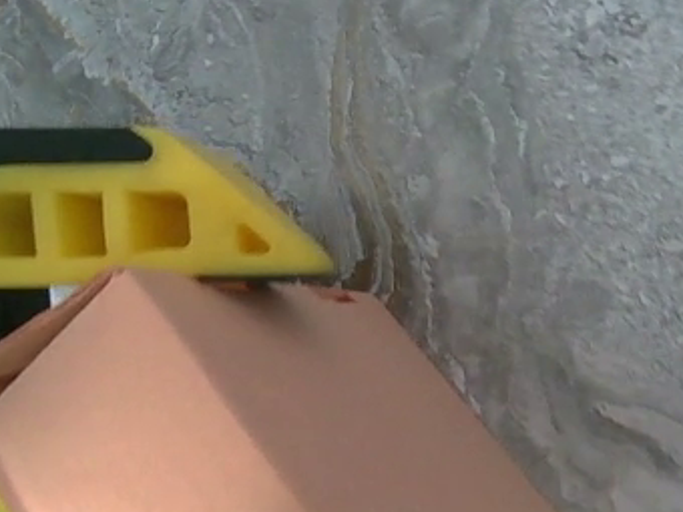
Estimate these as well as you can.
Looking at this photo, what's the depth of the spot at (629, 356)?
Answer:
about 7.0 in
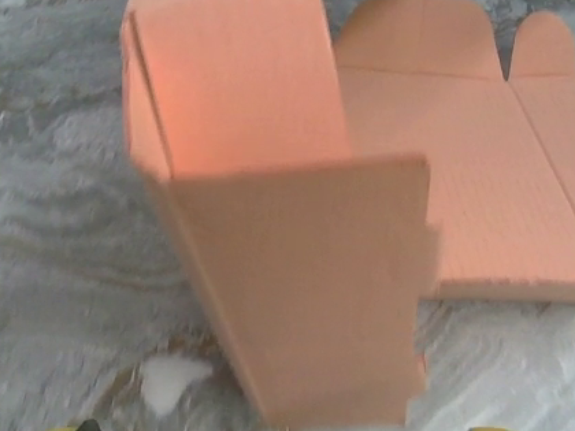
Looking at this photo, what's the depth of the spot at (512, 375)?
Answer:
about 6.9 in
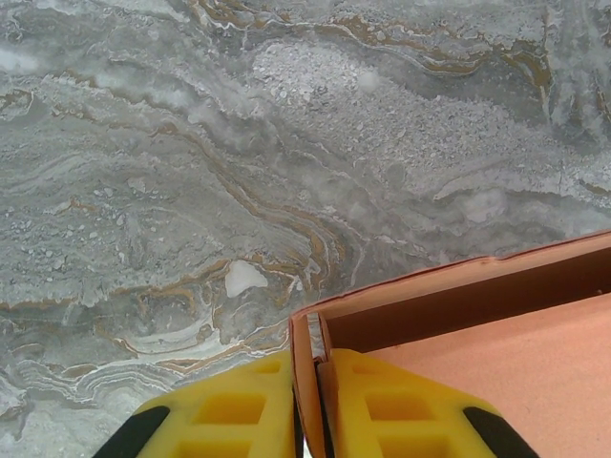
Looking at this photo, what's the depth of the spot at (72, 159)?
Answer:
about 7.9 in
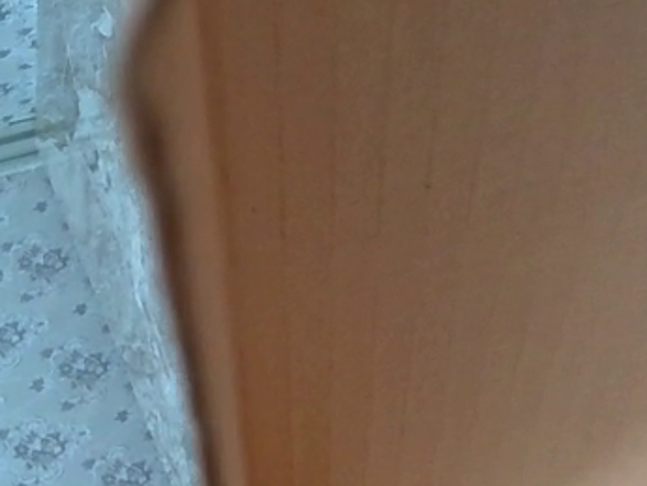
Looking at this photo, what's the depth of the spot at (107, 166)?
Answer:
about 19.0 in
